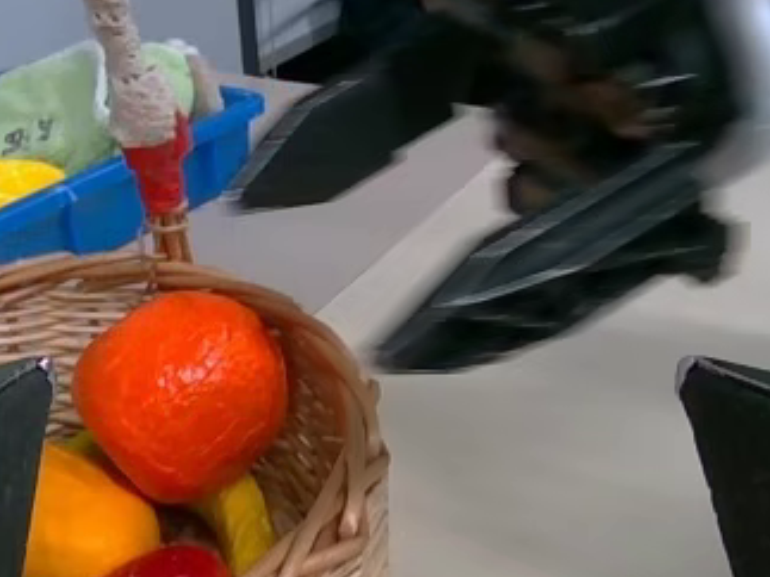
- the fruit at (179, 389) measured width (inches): 2.6
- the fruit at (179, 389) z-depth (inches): 11.8
